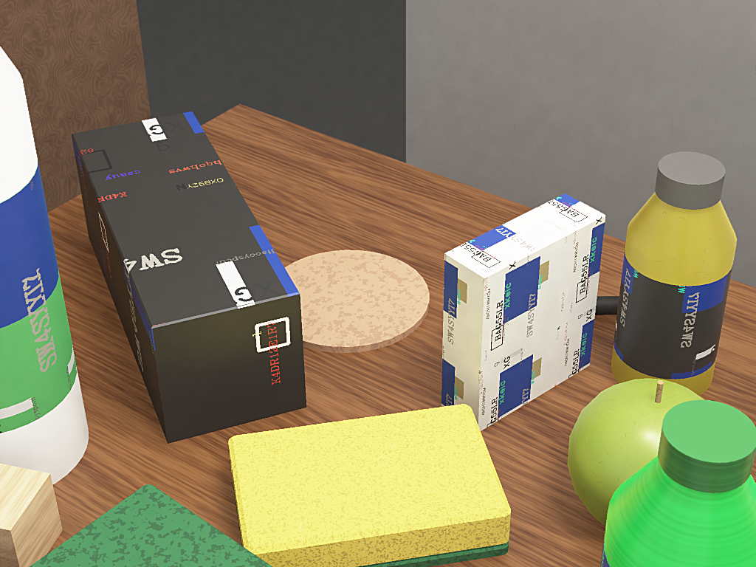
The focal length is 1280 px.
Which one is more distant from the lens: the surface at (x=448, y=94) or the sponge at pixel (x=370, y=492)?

the surface at (x=448, y=94)

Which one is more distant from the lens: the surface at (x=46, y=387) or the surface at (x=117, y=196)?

the surface at (x=117, y=196)

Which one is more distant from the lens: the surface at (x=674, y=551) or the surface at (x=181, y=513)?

the surface at (x=181, y=513)

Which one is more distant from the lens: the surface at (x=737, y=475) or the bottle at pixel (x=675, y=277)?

the bottle at pixel (x=675, y=277)

